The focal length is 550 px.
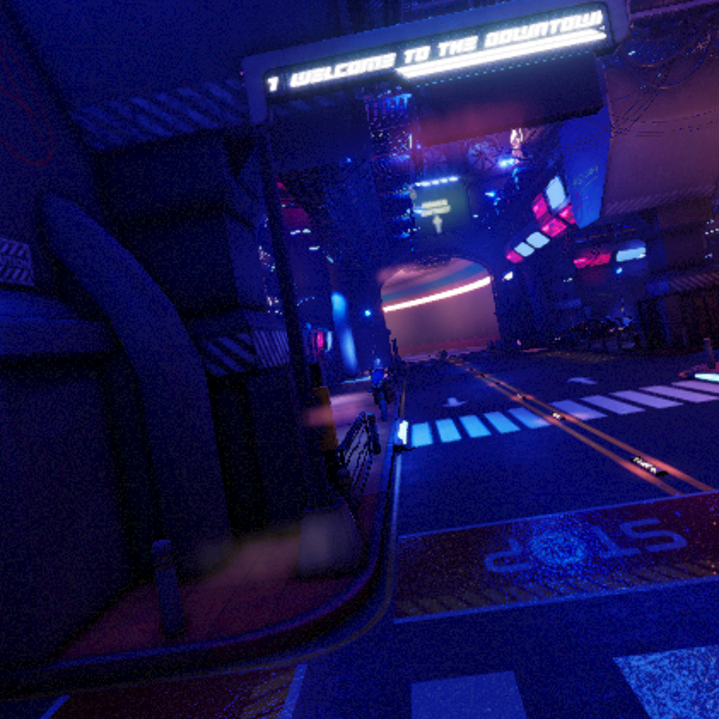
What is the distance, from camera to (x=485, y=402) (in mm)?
21960

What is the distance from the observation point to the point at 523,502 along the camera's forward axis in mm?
9467

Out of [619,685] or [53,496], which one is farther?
[53,496]

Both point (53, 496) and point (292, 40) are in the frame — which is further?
point (292, 40)

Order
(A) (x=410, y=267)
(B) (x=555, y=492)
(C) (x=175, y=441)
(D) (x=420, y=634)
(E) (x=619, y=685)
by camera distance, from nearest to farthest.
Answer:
1. (E) (x=619, y=685)
2. (D) (x=420, y=634)
3. (C) (x=175, y=441)
4. (B) (x=555, y=492)
5. (A) (x=410, y=267)

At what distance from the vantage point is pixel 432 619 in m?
6.25

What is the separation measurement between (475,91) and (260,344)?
18.8 feet

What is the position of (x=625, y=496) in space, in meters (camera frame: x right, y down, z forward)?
(4.35, 2.20, 8.92)

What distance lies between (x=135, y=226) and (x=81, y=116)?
2.03m

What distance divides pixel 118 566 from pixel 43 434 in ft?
7.91

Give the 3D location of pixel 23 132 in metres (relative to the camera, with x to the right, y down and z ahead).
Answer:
(-4.99, -3.39, 8.07)

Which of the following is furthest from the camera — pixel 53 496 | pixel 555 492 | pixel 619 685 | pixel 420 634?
pixel 555 492

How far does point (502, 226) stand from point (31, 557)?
175ft

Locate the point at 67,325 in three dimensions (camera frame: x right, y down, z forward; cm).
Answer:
(-385, -47, 729)

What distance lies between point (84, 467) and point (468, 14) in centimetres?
817

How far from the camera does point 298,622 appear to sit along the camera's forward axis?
20.8 ft

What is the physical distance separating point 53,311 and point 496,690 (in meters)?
7.08

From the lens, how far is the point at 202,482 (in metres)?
8.36

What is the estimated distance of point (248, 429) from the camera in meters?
9.57

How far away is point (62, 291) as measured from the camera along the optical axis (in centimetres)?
847

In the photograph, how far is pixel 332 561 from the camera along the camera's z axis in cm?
750

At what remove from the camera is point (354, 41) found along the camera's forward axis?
7.42m

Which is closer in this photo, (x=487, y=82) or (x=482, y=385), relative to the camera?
(x=487, y=82)
